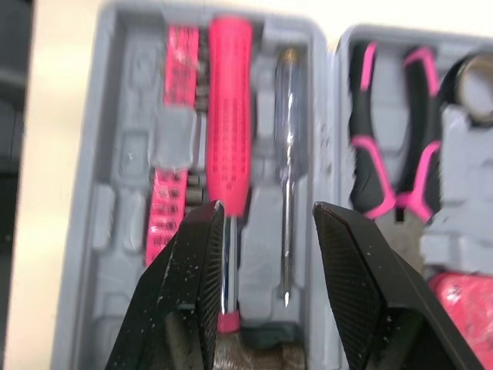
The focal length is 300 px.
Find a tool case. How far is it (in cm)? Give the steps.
Location: (105, 252)
Edge pixels: (255, 345), (294, 18)
Apparent span = √((294 - 255)² + (345 - 18)²) = 329 px
Actual span ≈ 16.7 cm
Depth = focal length × actual span / apparent span = 300 × 16.7 / 329 = 15.2 cm
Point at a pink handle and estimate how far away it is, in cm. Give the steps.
Location: (229, 34)
Edge pixels: (209, 116), (249, 117)
Apparent span = √((249 - 209)² + (117 - 116)²) = 40 px
Actual span ≈ 2.1 cm
Depth = focal length × actual span / apparent span = 300 × 2.1 / 40 = 15.8 cm
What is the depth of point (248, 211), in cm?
15.0
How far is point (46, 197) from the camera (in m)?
0.152
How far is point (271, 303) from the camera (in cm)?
14.4
